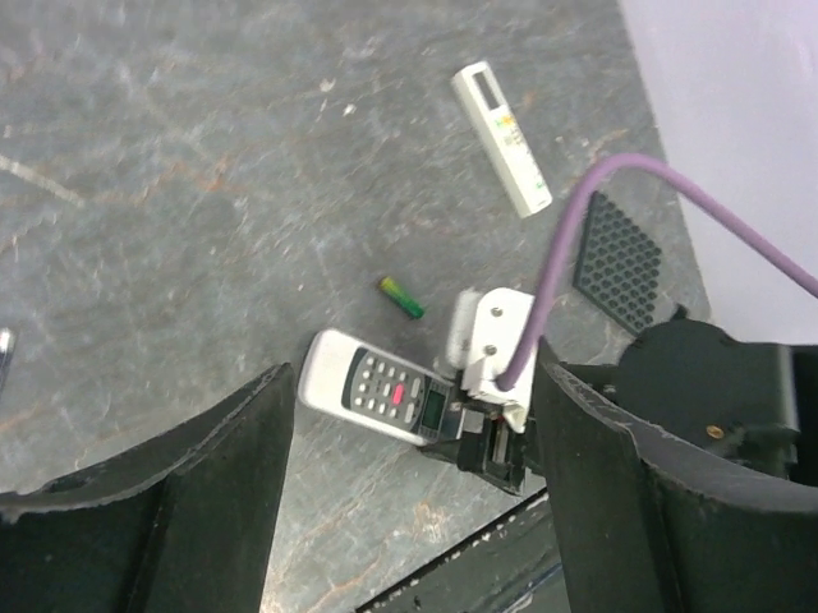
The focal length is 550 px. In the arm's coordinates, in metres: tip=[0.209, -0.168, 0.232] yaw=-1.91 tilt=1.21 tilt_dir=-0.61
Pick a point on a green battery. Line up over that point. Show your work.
Green battery: at (389, 286)
Spot straight below the gripper: (195, 416)
Error right in the picture ≈ 0.131 m
Error up in the picture ≈ 0.101 m
Picture right, in the arm's axes = (cos(yaw), sin(yaw)) = (cos(-1.91), sin(-1.91)) = (-0.333, -0.943)
Picture up, in the arm's axes = (-sin(yaw), cos(yaw)) = (0.943, -0.333)
Move = error right · picture right + error up · picture up = 0.131 · (-0.333, -0.943) + 0.101 · (0.943, -0.333) = (0.052, -0.157) m
Goal = tip + move = (0.209, -0.168) + (0.052, -0.157) = (0.261, -0.325) m
Distance to move = √(0.052² + (-0.157)²) = 0.165 m
Lined up before the move (within 0.02 m)? 0.165 ≥ 0.02, so no
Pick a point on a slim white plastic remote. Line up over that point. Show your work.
Slim white plastic remote: at (476, 86)
Spot straight below the gripper: (195, 416)
Error right in the picture ≈ 0.215 m
Error up in the picture ≈ 0.309 m
Picture right, in the arm's axes = (cos(yaw), sin(yaw)) = (cos(-1.91), sin(-1.91)) = (-0.333, -0.943)
Picture up, in the arm's axes = (-sin(yaw), cos(yaw)) = (0.943, -0.333)
Move = error right · picture right + error up · picture up = 0.215 · (-0.333, -0.943) + 0.309 · (0.943, -0.333) = (0.220, -0.306) m
Goal = tip + move = (0.209, -0.168) + (0.220, -0.306) = (0.429, -0.474) m
Distance to move = √(0.220² + (-0.306)²) = 0.377 m
Lined up before the move (within 0.02 m)? 0.377 ≥ 0.02, so no
